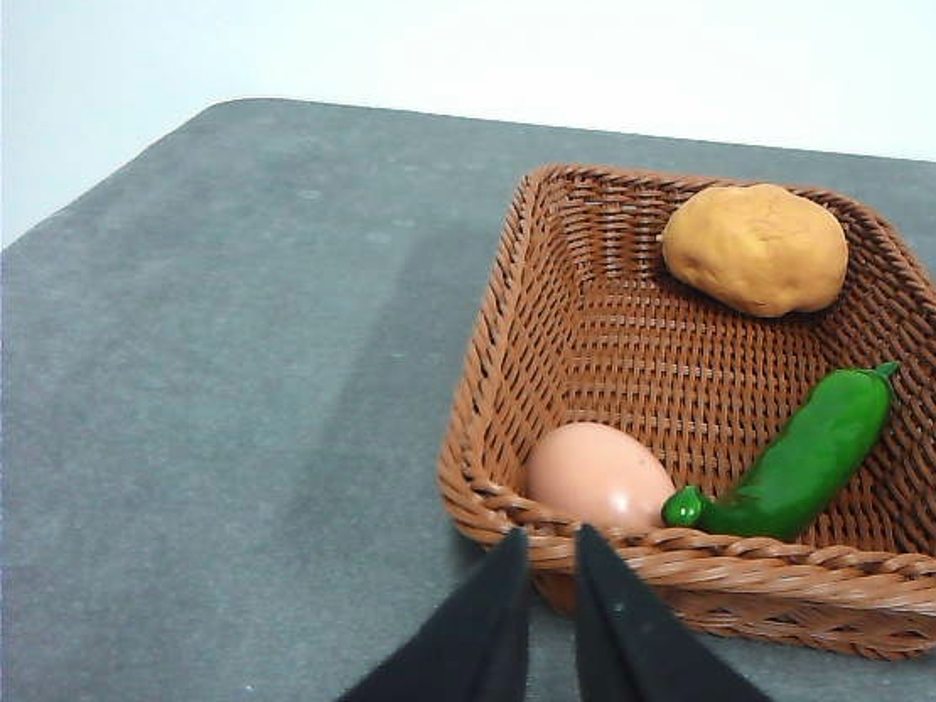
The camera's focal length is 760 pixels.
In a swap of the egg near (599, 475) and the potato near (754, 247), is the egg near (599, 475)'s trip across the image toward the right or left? right
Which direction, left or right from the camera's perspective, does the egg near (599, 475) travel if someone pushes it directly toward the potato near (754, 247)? right
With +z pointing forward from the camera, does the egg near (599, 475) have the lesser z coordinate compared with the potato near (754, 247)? yes
